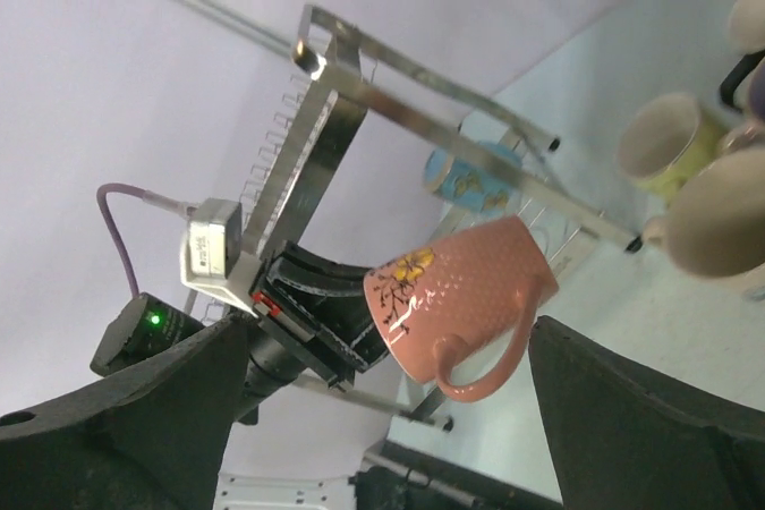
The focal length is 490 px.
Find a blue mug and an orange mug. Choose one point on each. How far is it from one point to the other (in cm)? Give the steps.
Blue mug: at (460, 184), depth ~ 69.3 cm
Orange mug: at (464, 289), depth ~ 27.7 cm
Gap in the image plane ~ 14.5 cm
Depth gap = 69.3 - 27.7 = 41.6 cm
Straight-line distance = sqrt(gap in the image plane**2 + depth gap**2) = sqrt(14.5**2 + 41.6**2) = 44.1 cm
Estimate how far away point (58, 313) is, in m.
0.765
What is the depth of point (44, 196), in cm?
77.8
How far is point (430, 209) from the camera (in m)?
1.112
